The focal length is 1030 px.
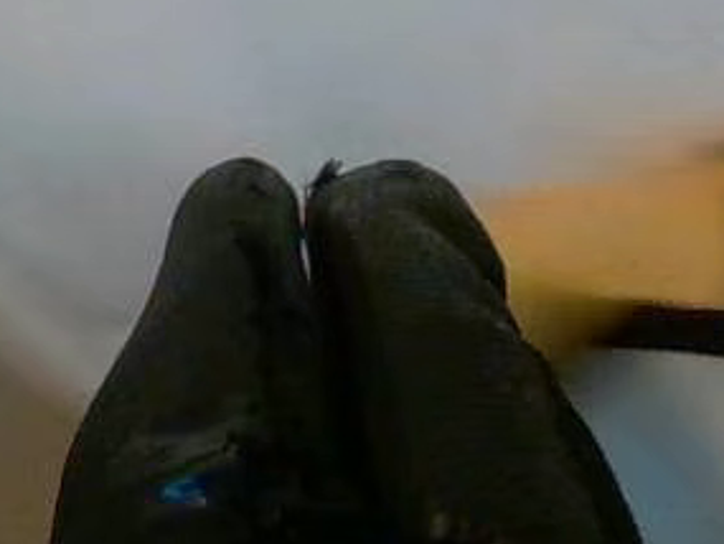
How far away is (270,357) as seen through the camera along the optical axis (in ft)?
0.224

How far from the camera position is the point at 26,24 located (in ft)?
0.617

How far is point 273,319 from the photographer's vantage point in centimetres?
7.2

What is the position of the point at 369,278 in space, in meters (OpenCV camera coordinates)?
(0.000, 0.000, 0.077)

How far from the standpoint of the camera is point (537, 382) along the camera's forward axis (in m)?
0.069

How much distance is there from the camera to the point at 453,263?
7.8 centimetres

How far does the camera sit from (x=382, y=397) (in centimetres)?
6.8

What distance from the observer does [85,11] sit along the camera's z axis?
18.2cm

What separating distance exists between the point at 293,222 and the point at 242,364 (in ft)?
0.072

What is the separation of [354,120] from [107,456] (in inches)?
3.81

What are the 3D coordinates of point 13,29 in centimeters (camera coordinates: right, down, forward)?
(-6.9, -4.7, 18.9)

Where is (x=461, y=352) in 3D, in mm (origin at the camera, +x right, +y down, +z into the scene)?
(6, 5, 69)

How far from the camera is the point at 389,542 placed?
2.51 inches

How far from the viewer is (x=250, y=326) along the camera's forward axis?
0.229 ft
